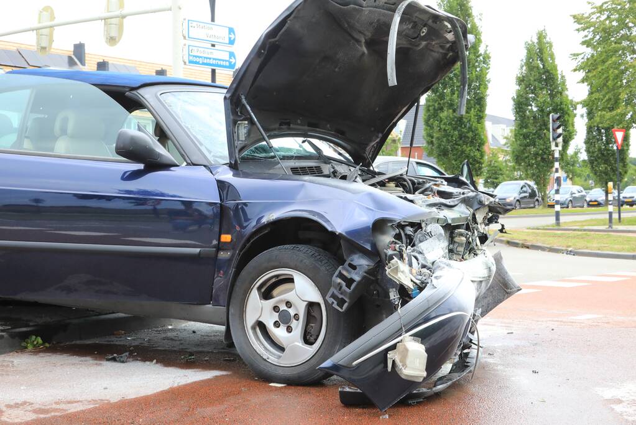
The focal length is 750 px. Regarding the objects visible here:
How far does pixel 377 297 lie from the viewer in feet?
13.4

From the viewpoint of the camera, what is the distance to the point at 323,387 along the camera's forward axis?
4.27 metres

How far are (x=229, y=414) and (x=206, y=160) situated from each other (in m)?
1.67

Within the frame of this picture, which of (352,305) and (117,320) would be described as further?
(117,320)

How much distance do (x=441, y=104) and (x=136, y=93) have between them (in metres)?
36.2

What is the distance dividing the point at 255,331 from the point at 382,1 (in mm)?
2120

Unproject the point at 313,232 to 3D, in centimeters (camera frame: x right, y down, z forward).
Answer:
(-3, 12, 442)

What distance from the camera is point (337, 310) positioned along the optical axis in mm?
4074

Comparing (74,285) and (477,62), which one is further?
(477,62)

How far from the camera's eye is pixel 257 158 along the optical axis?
497 centimetres

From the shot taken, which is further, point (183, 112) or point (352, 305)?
point (183, 112)

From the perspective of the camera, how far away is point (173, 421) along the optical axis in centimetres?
366

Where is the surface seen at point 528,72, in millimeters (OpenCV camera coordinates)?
(12626, -8380, 45094)

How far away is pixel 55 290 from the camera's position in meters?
4.73

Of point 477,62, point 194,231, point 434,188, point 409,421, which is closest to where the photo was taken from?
point 409,421

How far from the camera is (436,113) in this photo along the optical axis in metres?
40.2

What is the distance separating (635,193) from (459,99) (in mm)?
54122

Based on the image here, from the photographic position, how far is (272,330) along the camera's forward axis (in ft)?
14.1

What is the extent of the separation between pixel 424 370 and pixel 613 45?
83.9ft

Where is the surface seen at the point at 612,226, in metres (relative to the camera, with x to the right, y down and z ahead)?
(9.41, 0.44, 24.03)

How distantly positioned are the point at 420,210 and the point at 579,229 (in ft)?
67.0

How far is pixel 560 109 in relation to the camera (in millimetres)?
44469

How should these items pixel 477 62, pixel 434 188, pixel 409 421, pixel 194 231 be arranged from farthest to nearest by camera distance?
pixel 477 62 > pixel 434 188 > pixel 194 231 > pixel 409 421
